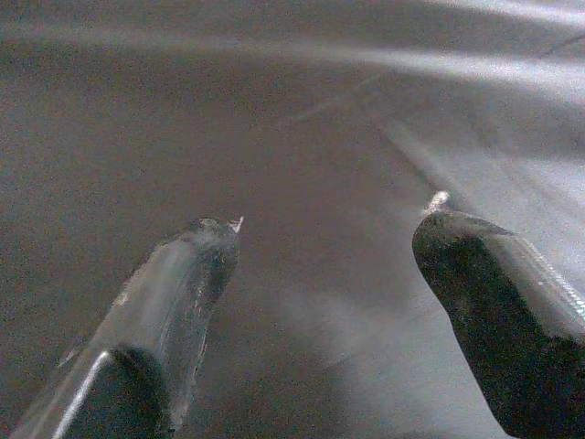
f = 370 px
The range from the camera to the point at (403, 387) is 10.5cm.
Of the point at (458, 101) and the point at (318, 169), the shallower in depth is the point at (318, 169).
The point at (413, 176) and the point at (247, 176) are 7.4cm apart.
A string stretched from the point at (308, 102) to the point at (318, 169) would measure 5.7cm.
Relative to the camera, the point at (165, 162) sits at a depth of 16.9cm.
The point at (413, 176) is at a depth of 16.5cm.
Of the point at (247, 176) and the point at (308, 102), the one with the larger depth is the point at (308, 102).
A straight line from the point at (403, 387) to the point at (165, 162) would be 13.3cm long.
